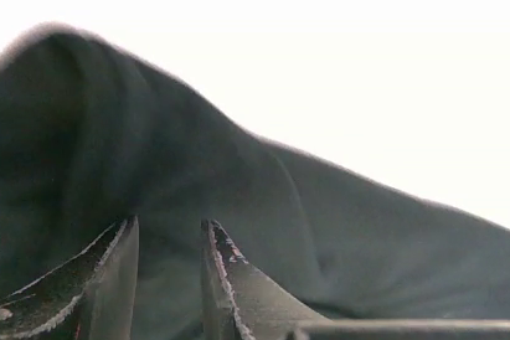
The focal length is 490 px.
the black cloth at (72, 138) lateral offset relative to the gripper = 2.5cm to the left.
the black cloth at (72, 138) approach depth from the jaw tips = 0.9cm.
